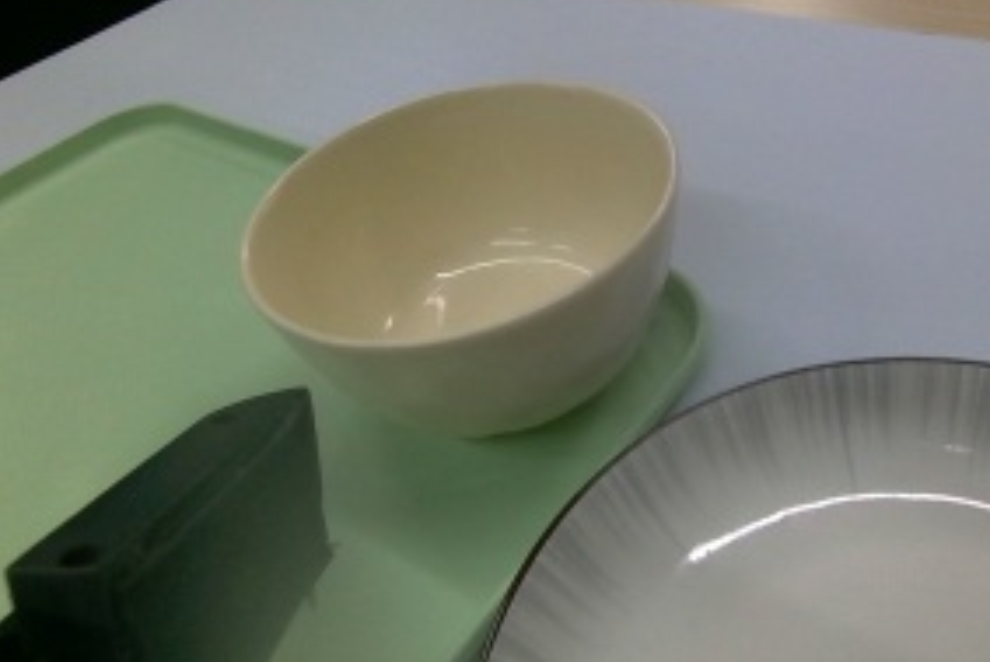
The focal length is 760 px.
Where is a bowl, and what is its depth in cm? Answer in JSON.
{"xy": [460, 239], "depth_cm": 27.2}
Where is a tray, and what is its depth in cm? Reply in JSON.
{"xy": [64, 331], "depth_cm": 29.8}
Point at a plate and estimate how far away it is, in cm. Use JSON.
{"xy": [785, 621], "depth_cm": 17.5}
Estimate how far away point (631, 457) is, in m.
0.184
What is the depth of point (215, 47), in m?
0.494
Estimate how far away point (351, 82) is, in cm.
42.6
